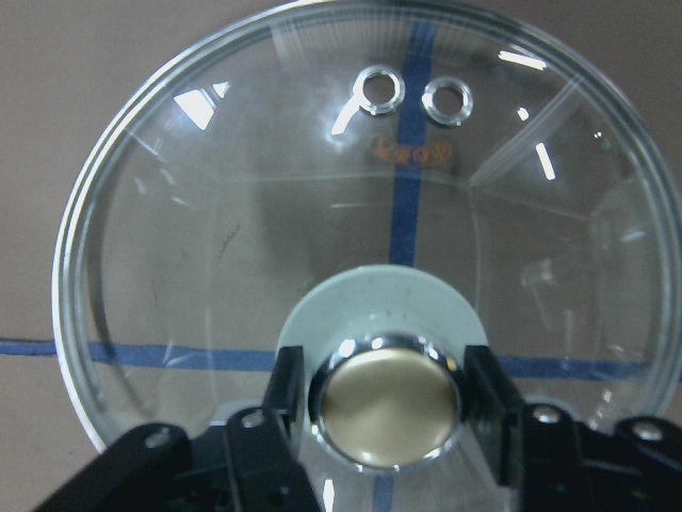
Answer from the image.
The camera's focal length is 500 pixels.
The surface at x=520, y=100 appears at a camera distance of 8 in.
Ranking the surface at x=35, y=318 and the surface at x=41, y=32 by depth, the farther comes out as the surface at x=35, y=318.
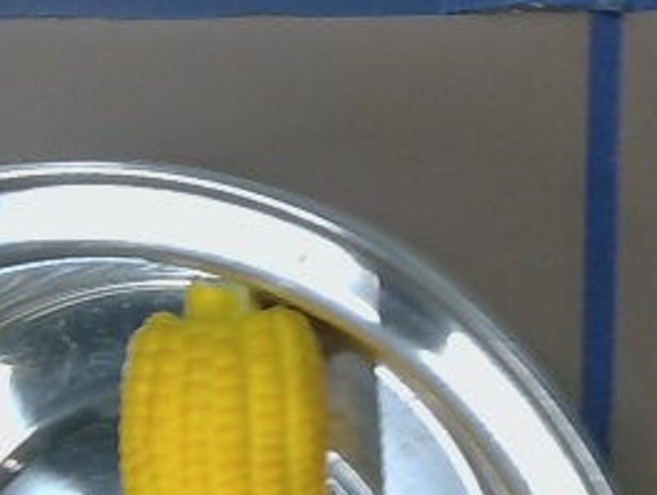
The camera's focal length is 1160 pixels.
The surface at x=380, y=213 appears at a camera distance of 14 in.
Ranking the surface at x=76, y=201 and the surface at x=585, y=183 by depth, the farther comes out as the surface at x=585, y=183.
